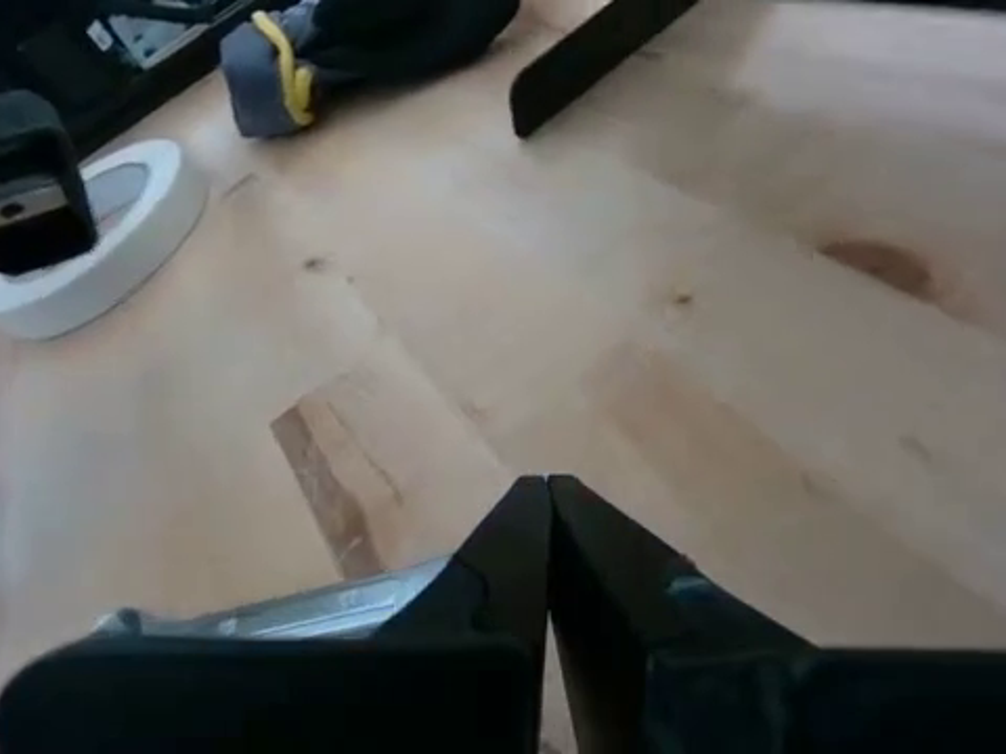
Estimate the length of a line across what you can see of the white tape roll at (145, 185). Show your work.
True span ~ 10.5 cm
Opposite edges: (5, 330), (183, 158)
Span in pixels = sqrt((183 - 5)**2 + (330 - 158)**2) = 248 px
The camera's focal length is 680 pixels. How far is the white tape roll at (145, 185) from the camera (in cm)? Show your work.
Distance = focal length * true span / span in pixels = 680 * 10.5 / 248 = 28.8 cm
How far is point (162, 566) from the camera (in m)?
0.178
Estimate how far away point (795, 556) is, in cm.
11.9
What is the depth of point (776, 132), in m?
0.188
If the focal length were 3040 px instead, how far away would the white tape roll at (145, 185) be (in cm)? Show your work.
Distance = focal length * true span / span in pixels = 3040 * 10.5 / 248 = 128.7 cm
